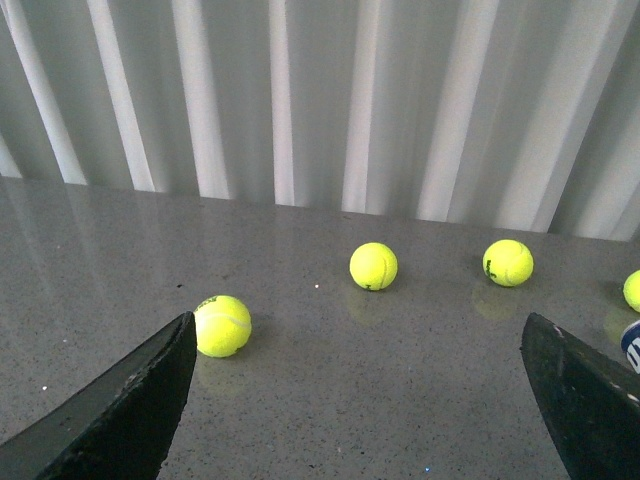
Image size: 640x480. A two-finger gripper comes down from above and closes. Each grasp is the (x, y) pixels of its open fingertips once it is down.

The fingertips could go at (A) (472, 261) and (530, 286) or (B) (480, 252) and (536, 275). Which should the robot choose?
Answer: B

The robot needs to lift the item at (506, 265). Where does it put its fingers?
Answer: [[480, 253], [532, 277]]

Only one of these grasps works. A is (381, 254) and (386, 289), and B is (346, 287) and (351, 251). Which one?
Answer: A

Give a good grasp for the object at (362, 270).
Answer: [[343, 266], [403, 269]]

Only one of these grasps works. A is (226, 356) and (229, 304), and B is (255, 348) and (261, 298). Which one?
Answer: A

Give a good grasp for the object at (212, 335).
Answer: [[190, 333], [260, 324]]

